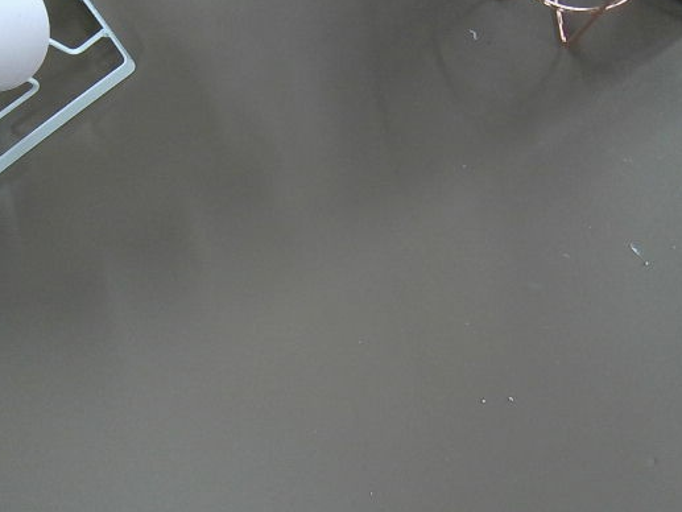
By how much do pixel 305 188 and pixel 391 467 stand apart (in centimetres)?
19.2

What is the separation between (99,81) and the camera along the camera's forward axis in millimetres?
405

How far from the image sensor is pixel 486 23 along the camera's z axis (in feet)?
1.316

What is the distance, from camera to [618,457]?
39.0 centimetres

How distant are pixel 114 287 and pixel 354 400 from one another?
17.6 cm

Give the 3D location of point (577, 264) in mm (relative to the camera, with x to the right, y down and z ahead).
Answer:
(153, 6, 395)

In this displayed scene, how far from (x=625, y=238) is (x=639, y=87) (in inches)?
3.88

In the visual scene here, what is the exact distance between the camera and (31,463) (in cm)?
41.2

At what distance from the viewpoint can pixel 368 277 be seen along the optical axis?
402 millimetres

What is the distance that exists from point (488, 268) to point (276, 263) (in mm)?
139

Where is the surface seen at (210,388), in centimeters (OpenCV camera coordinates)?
(-8.6, 8.7, 40.6)

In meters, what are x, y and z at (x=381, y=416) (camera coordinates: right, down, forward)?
(0.027, 0.105, 0.400)

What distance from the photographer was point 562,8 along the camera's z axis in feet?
1.135

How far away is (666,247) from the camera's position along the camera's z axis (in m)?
0.391

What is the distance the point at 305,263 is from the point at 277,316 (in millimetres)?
39

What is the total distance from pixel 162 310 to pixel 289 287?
0.280ft

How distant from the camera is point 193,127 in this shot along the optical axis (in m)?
0.410

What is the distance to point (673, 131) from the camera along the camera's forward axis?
0.393m
